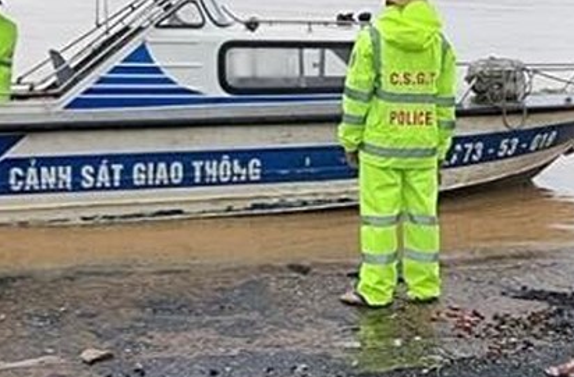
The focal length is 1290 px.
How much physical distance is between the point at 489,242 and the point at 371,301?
3837mm

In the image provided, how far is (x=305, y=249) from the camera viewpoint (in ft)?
33.3

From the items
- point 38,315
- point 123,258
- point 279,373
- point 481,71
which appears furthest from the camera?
point 481,71

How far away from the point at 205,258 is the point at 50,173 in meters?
1.49

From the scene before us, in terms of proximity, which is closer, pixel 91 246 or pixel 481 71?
pixel 91 246

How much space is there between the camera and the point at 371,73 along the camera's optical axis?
7.14 metres

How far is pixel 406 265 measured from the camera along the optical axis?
7.43 metres

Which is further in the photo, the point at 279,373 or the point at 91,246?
the point at 91,246

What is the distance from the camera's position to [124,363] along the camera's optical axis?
6.10 m

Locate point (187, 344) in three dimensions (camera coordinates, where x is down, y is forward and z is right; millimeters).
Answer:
(791, 6512, -505)

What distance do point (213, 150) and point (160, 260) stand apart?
143 cm

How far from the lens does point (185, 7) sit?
10.4 meters

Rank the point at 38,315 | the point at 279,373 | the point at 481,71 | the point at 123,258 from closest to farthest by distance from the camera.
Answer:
the point at 279,373
the point at 38,315
the point at 123,258
the point at 481,71

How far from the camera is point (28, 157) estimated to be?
10.0 meters

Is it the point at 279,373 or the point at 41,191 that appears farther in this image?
the point at 41,191

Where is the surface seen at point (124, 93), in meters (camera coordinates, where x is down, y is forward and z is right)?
(-0.75, 10.12, -1.28)

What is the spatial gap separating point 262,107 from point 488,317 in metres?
3.90

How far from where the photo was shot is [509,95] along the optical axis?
12.0 m

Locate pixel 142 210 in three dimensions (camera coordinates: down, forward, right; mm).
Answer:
(183, 10509, -1181)

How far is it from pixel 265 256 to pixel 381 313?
2731mm

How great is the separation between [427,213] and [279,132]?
360 centimetres

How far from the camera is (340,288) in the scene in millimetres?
7930

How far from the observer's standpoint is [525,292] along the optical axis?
8.06 m
